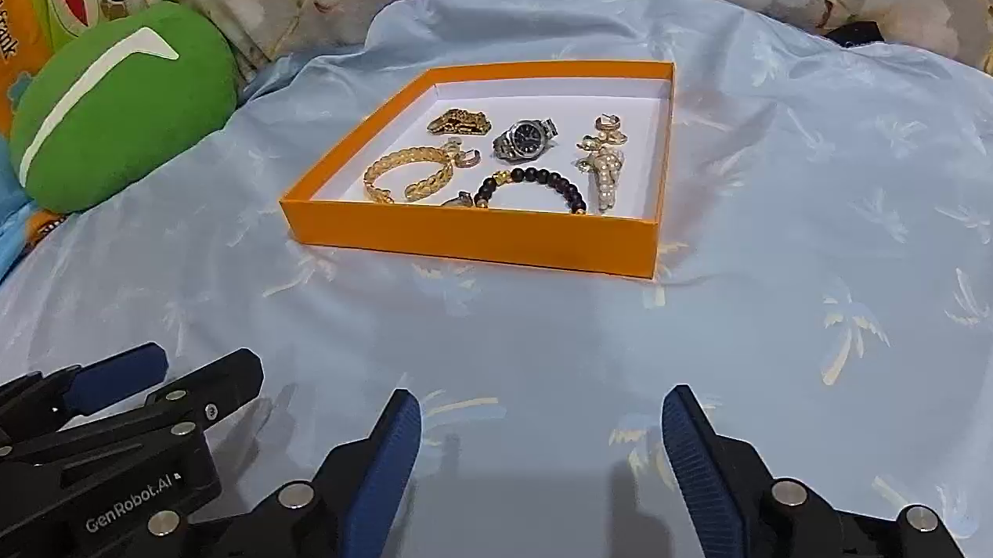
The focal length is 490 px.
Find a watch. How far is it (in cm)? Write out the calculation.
Position in the image: (528, 139)
Edge pixels: (502, 159), (551, 120)
Size in the image = sqrt((551 - 502)^2 + (159 - 120)^2) = 63 px
Real size: about 4.0 cm
Depth = focal length * real size / size in the image = 490 * 4.0 / 63 = 31.1 cm
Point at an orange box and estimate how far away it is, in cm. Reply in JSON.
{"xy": [327, 210], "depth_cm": 23.7}
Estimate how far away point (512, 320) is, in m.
0.201
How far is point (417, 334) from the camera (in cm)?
20.0
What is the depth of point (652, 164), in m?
0.282
